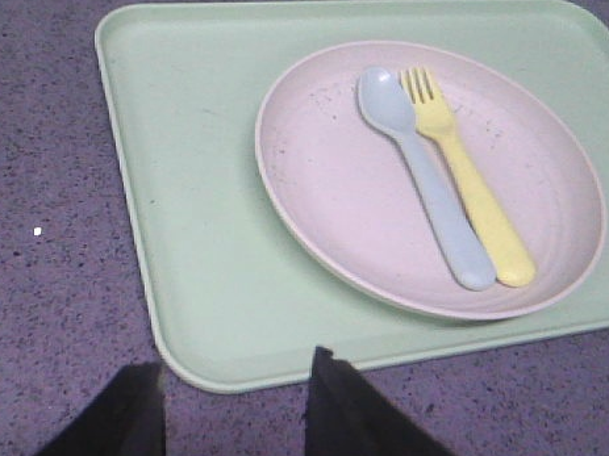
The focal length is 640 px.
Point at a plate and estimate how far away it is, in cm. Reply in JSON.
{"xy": [337, 183], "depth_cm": 36.9}
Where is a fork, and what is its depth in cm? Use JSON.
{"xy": [495, 230], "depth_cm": 35.2}
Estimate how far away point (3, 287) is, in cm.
30.7
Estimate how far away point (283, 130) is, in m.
0.377
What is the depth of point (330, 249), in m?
0.341
